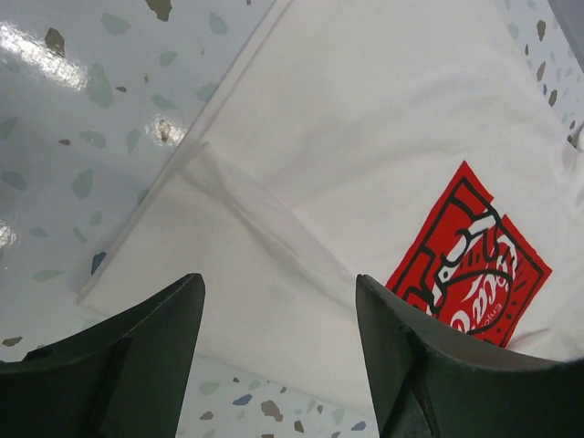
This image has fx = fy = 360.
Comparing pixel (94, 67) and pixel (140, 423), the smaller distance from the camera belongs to pixel (140, 423).
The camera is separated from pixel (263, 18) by 22.5 cm.
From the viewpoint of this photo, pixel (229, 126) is 23.0 cm away.
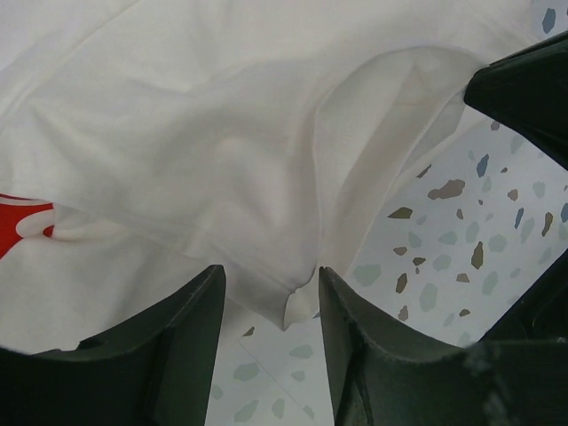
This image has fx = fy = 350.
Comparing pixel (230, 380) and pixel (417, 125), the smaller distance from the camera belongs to pixel (417, 125).
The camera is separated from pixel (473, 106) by 14.8 cm.
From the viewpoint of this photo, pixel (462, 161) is 23.0 cm away.
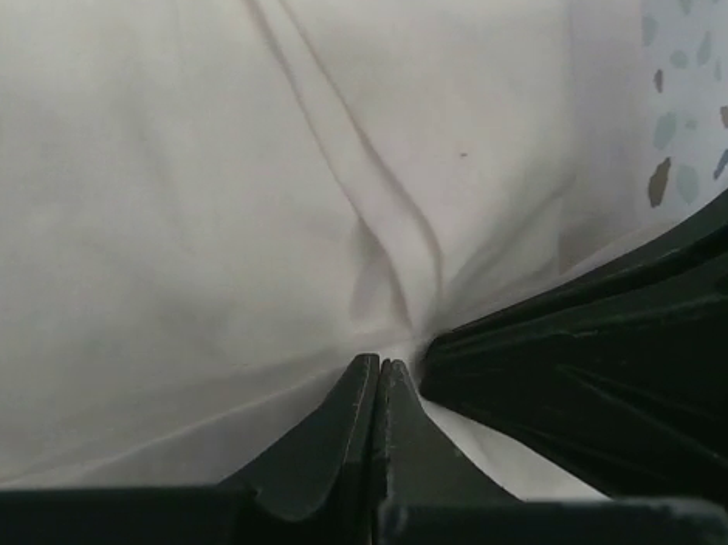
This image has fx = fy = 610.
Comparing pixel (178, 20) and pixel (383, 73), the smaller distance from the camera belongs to pixel (178, 20).
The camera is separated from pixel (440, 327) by 17.5 cm.
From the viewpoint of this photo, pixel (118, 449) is 14.0 cm away.
